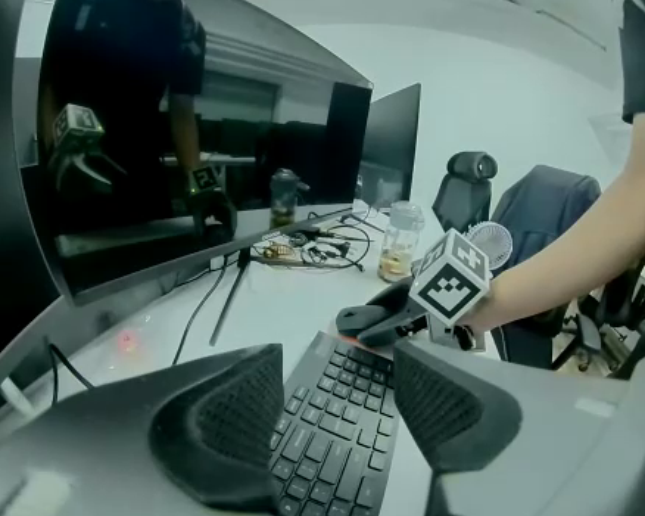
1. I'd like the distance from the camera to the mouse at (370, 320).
0.327 m
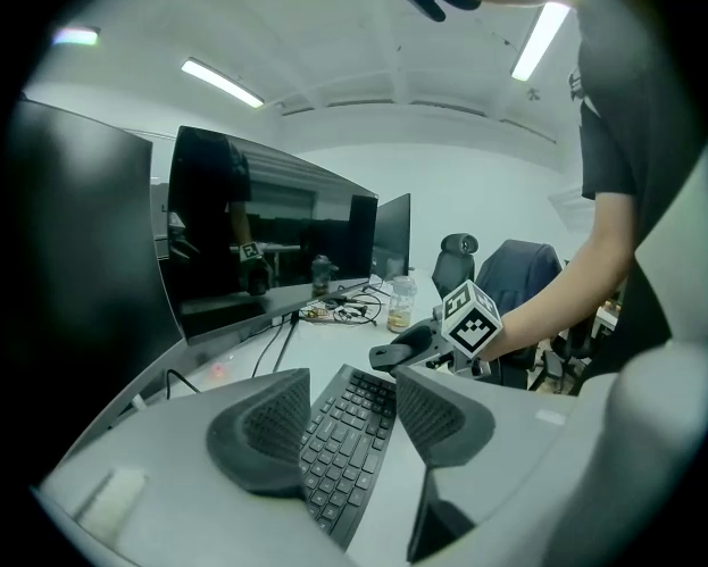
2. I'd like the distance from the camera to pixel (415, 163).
2.288 m
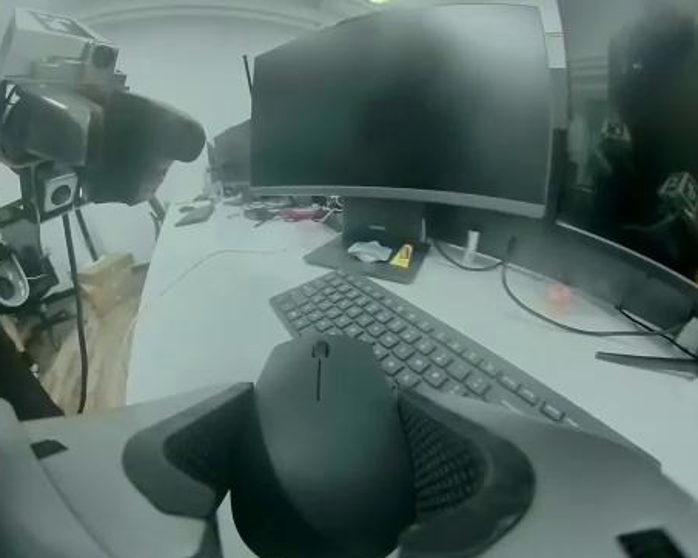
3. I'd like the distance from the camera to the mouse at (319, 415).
0.078 m
